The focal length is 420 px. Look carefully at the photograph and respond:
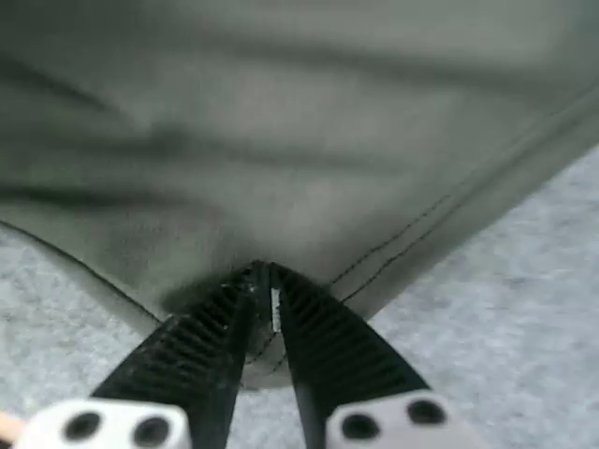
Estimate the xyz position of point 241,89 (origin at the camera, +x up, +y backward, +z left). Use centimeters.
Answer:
(3.6, -11.9, 1.5)

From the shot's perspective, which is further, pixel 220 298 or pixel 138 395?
pixel 220 298

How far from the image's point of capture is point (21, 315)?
0.515ft

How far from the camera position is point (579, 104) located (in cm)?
11.5

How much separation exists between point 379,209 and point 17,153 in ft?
0.37

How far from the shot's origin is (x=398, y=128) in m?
0.12

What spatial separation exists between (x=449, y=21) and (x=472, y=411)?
0.476 feet

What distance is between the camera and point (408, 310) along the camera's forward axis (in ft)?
0.49

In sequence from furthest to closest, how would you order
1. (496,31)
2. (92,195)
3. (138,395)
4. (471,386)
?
(471,386), (92,195), (496,31), (138,395)

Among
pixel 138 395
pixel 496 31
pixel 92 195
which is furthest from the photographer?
pixel 92 195

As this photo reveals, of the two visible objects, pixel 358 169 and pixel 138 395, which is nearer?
pixel 138 395

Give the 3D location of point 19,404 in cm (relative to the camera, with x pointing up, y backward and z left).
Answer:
(-7.8, -17.7, 11.5)

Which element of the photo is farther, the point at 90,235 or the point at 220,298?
the point at 90,235

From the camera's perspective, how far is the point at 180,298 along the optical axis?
5.74 inches

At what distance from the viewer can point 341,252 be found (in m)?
0.14

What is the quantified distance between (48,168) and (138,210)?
0.097 feet

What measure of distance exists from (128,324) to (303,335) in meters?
0.08

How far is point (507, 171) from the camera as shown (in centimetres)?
12.3

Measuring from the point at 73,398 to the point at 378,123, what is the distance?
161 mm

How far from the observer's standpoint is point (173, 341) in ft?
0.32

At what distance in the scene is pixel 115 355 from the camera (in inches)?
6.45

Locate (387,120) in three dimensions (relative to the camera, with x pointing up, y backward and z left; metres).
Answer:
(0.028, -0.120, -0.026)

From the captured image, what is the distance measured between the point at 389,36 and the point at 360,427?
9.1cm
